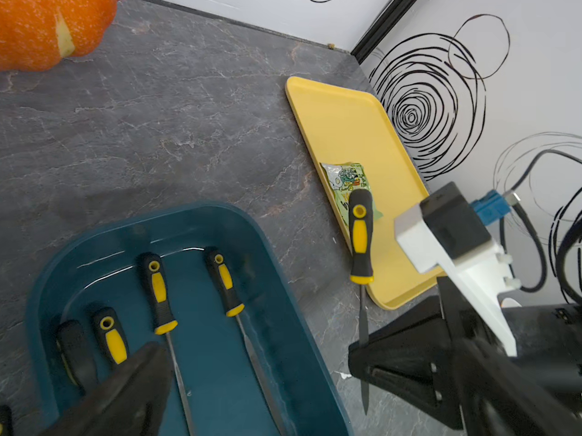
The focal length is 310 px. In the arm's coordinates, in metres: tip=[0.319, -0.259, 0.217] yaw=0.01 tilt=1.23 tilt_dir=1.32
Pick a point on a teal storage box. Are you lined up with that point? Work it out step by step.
Teal storage box: at (87, 280)
Spot straight below the gripper: (146, 405)
Error right in the picture: about -0.067 m
Error up in the picture: about 0.072 m
Picture right, in the arm's axes = (cos(yaw), sin(yaw)) = (cos(0.01), sin(0.01)) = (1.000, 0.010)
Picture up, in the arm's axes = (-sin(yaw), cos(yaw)) = (-0.010, 1.000)
Move = error right * picture right + error up * picture up = -0.067 * (1.000, 0.010) + 0.072 * (-0.010, 1.000) = (-0.068, 0.071) m
Target = tip + move = (0.319, -0.259) + (-0.068, 0.071) = (0.251, -0.188) m
Length of the move = sqrt((-0.068)^2 + 0.071^2) = 0.098 m
Lined up (within 0.02 m)? 0.098 >= 0.02, so no
